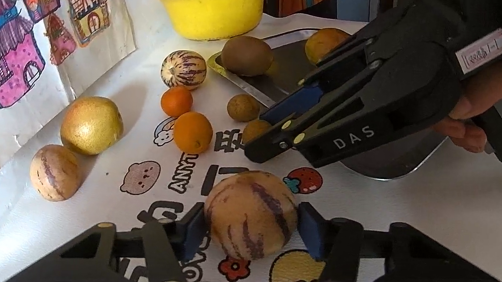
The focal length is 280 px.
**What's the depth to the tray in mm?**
About 187 millimeters.

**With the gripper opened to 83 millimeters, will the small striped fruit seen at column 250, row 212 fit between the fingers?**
Yes.

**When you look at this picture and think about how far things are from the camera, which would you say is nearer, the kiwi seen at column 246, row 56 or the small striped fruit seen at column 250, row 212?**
The small striped fruit.

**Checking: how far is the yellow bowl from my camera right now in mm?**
About 403 millimeters.

